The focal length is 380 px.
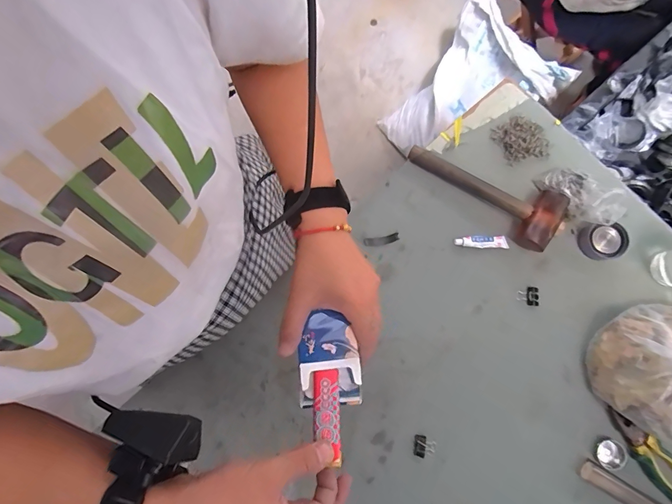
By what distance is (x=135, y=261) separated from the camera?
0.23 m

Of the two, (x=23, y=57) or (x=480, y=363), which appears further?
(x=480, y=363)

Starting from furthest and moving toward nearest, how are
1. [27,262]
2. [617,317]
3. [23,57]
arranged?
[617,317] > [27,262] > [23,57]

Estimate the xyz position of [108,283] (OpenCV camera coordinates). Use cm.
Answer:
(-13.5, 1.9, 22.6)

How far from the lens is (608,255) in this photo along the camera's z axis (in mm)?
654

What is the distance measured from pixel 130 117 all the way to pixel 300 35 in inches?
6.07

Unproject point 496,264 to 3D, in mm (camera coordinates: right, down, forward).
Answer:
(289, 22, 684)

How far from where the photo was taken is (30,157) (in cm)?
17.6

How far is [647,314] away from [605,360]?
0.330ft

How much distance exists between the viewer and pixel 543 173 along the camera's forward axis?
0.70m

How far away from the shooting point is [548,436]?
65.4 cm

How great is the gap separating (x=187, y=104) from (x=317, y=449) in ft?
0.89

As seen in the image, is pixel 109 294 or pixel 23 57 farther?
pixel 109 294

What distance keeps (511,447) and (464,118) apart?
23.95 inches

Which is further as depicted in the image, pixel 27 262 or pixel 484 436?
pixel 484 436

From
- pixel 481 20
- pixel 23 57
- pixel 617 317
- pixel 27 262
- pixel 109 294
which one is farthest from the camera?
pixel 481 20

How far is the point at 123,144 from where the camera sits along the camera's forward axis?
7.91 inches

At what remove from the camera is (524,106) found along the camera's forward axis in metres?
0.74

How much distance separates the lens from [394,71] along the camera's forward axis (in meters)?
1.55

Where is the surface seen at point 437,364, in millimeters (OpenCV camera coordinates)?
(179, 199, 675)

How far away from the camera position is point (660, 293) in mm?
672

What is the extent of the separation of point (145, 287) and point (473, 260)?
0.58 m

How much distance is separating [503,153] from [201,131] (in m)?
0.64
